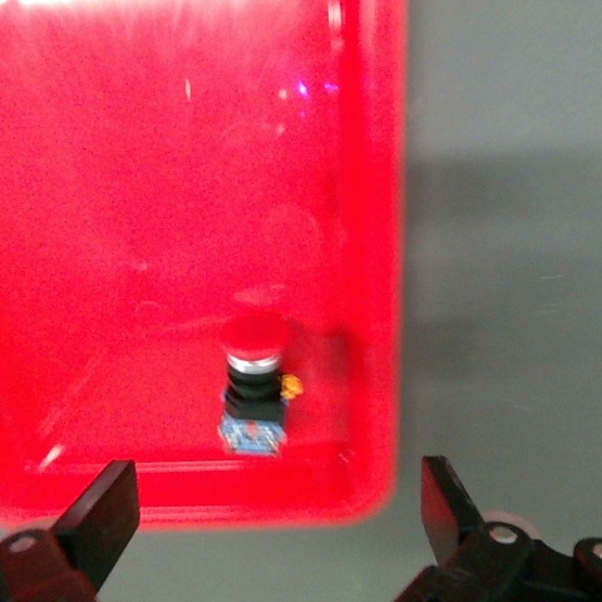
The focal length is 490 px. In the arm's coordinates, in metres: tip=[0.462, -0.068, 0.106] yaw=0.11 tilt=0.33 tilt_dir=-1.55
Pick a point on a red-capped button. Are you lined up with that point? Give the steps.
Red-capped button: pixel (253, 337)
Going straight down, the gripper lands at: (298, 336)
Error right in the picture ~ -0.024 m
Error up in the picture ~ 0.001 m
Picture right, in the arm's axes = (cos(yaw), sin(yaw)) = (cos(0.11), sin(0.11)) = (0.994, 0.110)
Picture up, in the arm's axes = (-sin(yaw), cos(yaw)) = (-0.110, 0.994)
Move = error right * picture right + error up * picture up = -0.024 * (0.994, 0.110) + 0.001 * (-0.110, 0.994) = (-0.024, -0.002) m
Goal = tip + move = (0.462, -0.068) + (-0.024, -0.002) = (0.438, -0.070) m
Distance to move = sqrt((-0.024)**2 + (-0.002)**2) = 0.024 m
Lined up (within 0.02 m)? 0.024 >= 0.02, so no
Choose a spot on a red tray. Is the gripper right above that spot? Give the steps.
Red tray: pixel (137, 172)
Going straight down, the gripper lands at: (298, 336)
Error right in the picture ~ -0.075 m
Error up in the picture ~ 0.090 m
Picture right, in the arm's axes = (cos(yaw), sin(yaw)) = (cos(0.11), sin(0.11)) = (0.994, 0.110)
Picture up, in the arm's axes = (-sin(yaw), cos(yaw)) = (-0.110, 0.994)
Move = error right * picture right + error up * picture up = -0.075 * (0.994, 0.110) + 0.090 * (-0.110, 0.994) = (-0.084, 0.081) m
Goal = tip + move = (0.462, -0.068) + (-0.084, 0.081) = (0.378, 0.013) m
Distance to move = sqrt((-0.084)**2 + 0.081**2) = 0.117 m
Lined up (within 0.02 m)? 0.117 >= 0.02, so no
